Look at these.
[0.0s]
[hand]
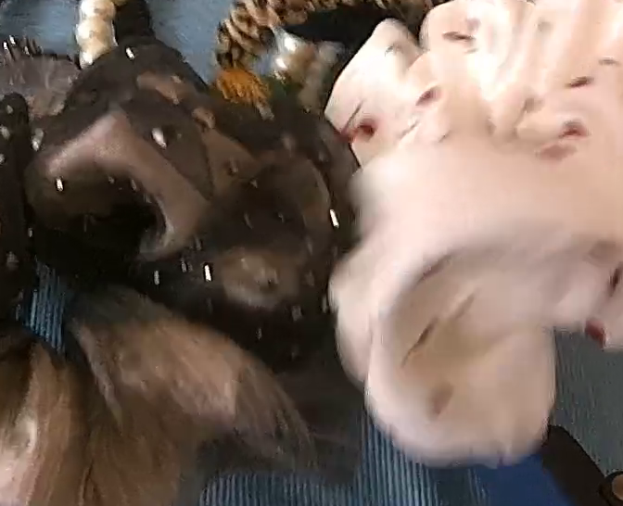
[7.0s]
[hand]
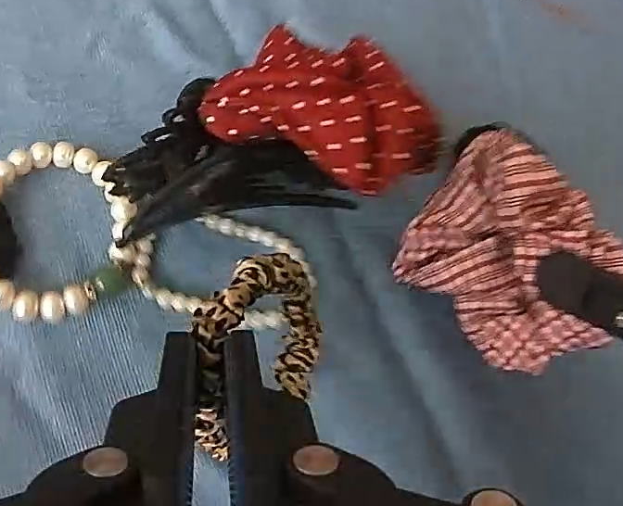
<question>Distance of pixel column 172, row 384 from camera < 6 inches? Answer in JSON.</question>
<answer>{"answer": true}</answer>
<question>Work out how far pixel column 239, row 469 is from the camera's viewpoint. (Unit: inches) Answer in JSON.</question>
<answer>{"answer_in": 3.2}</answer>
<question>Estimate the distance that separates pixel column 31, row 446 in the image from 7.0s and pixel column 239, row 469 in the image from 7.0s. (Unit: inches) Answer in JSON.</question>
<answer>{"answer_in": 4.3}</answer>
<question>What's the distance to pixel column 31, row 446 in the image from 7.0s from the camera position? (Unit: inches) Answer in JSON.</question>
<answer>{"answer_in": 6.1}</answer>
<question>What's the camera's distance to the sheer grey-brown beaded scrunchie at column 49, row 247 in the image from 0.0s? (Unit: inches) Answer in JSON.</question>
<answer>{"answer_in": 3.3}</answer>
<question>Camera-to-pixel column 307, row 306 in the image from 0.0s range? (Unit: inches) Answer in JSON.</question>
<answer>{"answer_in": 3.2}</answer>
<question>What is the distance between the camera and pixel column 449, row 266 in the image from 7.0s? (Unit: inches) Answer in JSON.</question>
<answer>{"answer_in": 7.7}</answer>
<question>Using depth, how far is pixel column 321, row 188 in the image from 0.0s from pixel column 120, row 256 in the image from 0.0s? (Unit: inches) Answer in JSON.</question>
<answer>{"answer_in": 1.3}</answer>
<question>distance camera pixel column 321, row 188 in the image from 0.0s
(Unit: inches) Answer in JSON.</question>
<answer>{"answer_in": 3.3}</answer>
